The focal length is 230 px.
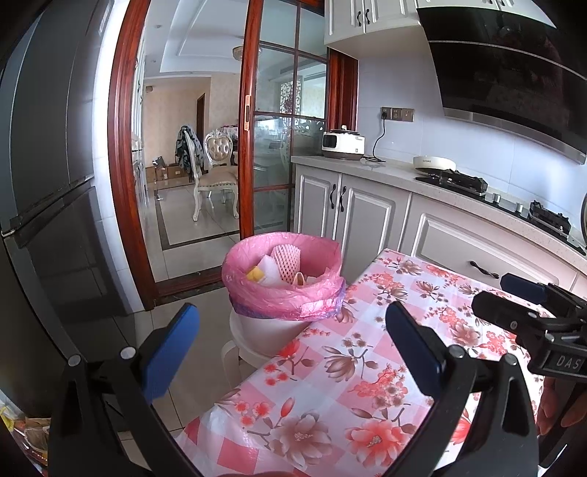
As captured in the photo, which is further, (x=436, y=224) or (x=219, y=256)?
(x=219, y=256)

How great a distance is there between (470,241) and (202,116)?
18.481 feet

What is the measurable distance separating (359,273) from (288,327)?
2.577 feet

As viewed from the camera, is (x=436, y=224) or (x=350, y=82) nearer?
(x=436, y=224)

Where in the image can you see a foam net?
[285, 261]

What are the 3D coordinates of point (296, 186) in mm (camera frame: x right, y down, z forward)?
(23, -344, 1382)

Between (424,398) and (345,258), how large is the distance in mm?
949

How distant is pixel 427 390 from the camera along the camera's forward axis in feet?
0.198

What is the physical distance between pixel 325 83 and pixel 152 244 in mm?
2073

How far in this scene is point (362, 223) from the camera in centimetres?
102.1

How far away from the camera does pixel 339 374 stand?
29.2 centimetres

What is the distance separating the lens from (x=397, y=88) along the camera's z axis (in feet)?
3.742

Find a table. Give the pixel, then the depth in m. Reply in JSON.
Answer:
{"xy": [367, 371], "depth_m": 0.293}

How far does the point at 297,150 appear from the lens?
4.978 ft

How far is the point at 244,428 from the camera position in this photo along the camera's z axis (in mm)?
208

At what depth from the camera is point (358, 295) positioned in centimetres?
46.6

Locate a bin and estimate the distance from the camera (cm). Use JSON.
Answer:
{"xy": [284, 290], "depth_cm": 36.0}

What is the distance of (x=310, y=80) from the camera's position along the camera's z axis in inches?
52.19

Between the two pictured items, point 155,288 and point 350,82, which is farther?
point 350,82

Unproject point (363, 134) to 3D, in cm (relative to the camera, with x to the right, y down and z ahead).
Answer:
(51.9, -79.6, 149.0)
